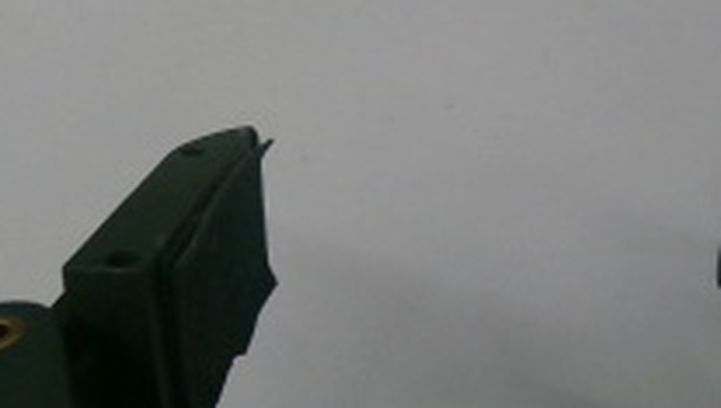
(1) The surface at (496, 151) vs the surface at (388, 367): is the first one nearer the camera? True or false?
Solution: false
(2) The surface at (698, 127) vs the surface at (196, 50): is the first one nearer the camera? True or false?
Solution: true
(3) The surface at (99, 245) vs the surface at (485, 249): is the first one nearer the camera? True or false?
Solution: true
(4) The surface at (684, 224) — depth? Report lengths in inches.
Solution: 5.5 in
(5) How far would I have to move to get from the surface at (99, 245) to the surface at (496, 151) in a straight line? Report lengths in inches.
Solution: 4.1 in
